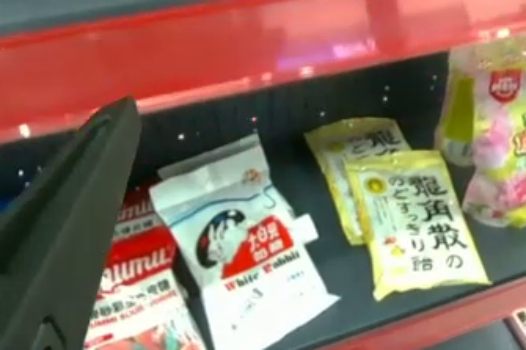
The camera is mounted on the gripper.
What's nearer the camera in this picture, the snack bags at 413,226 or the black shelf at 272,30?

It looks like the black shelf is nearer.

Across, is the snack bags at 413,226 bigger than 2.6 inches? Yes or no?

Yes.

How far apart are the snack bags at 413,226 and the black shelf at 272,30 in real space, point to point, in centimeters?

Roughly 43.0 centimeters.

